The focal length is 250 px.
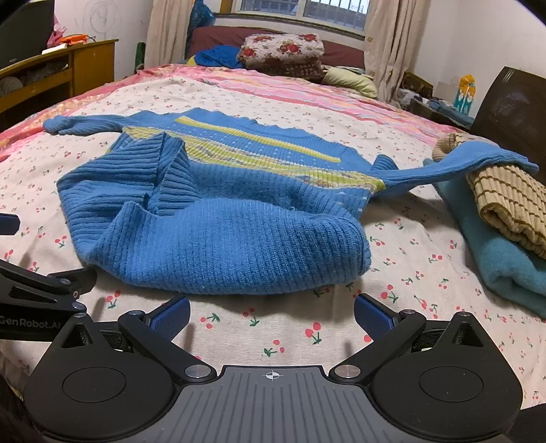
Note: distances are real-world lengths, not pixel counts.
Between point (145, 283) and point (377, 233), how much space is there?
237 mm

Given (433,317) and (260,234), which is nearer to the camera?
(260,234)

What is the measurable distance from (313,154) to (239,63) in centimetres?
184.9

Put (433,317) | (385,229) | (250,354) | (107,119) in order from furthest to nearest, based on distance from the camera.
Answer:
(107,119), (385,229), (433,317), (250,354)

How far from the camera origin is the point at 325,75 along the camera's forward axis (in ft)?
4.884

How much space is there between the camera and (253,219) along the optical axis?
17.7 cm

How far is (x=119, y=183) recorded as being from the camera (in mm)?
231

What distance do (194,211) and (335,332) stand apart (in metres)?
0.143

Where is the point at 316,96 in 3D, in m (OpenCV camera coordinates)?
(0.150, -0.503, 0.814)

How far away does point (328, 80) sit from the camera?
1.518 metres

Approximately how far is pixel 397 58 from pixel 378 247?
2262 millimetres

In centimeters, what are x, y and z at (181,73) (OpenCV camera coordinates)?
(-41.2, -72.1, 91.0)

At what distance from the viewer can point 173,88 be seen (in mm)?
578

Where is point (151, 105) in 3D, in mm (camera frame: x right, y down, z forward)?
(-281, -296, 477)

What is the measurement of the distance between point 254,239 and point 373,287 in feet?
0.363

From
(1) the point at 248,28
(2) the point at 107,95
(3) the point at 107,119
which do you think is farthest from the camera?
(1) the point at 248,28

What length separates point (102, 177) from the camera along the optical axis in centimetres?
22.2

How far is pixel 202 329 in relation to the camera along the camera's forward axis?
0.516ft

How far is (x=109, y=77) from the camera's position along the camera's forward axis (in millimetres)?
1116

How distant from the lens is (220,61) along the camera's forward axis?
63.88 inches

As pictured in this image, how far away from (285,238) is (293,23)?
8.171ft

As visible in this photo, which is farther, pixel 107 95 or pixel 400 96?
pixel 400 96
